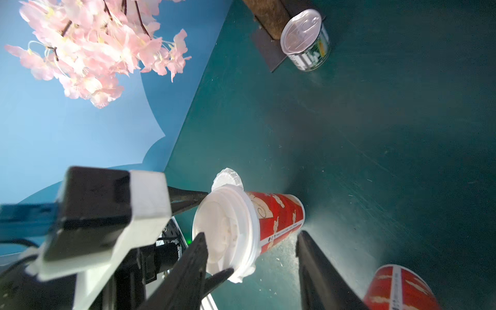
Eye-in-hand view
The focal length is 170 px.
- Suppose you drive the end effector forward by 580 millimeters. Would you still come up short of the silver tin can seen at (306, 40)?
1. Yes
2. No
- 2
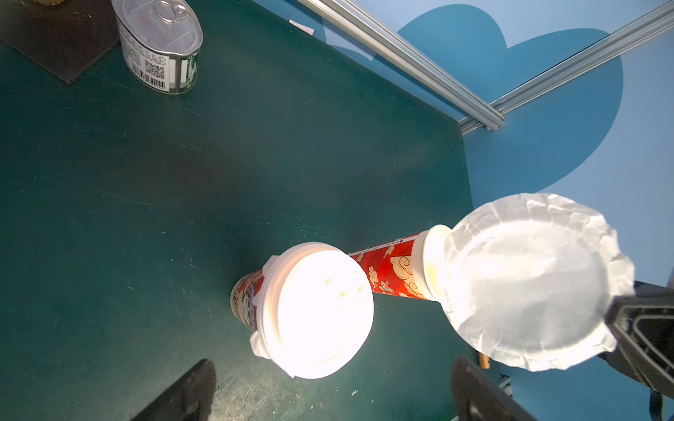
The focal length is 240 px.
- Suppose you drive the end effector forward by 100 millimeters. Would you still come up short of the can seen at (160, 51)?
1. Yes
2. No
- 1
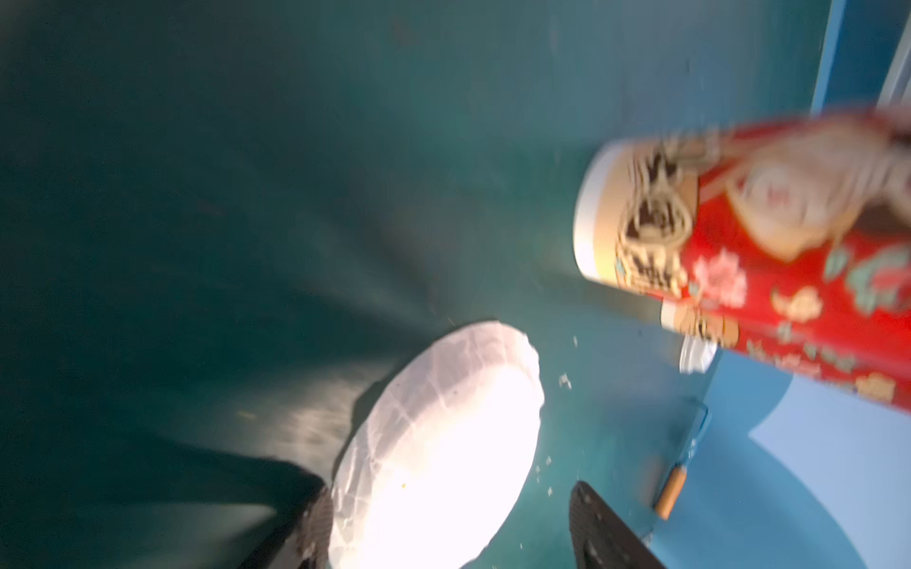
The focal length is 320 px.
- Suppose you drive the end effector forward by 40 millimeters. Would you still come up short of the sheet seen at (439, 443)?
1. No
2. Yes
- 1
